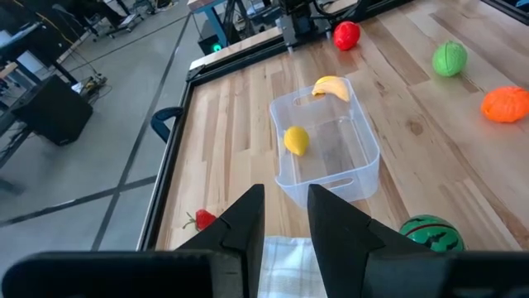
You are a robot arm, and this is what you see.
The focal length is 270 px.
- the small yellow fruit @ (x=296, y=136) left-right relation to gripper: right
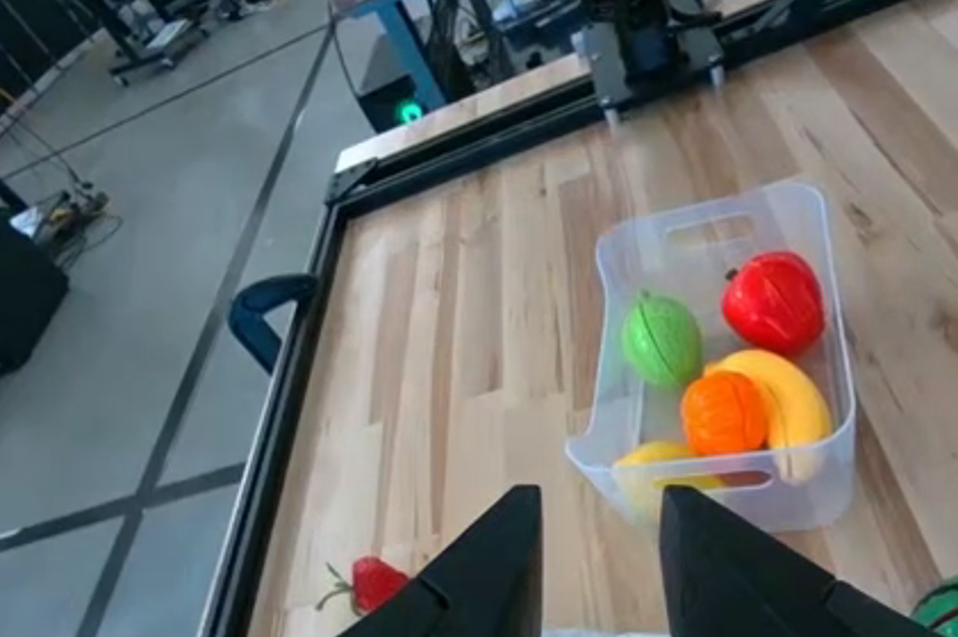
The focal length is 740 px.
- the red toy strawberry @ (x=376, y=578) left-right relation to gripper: left
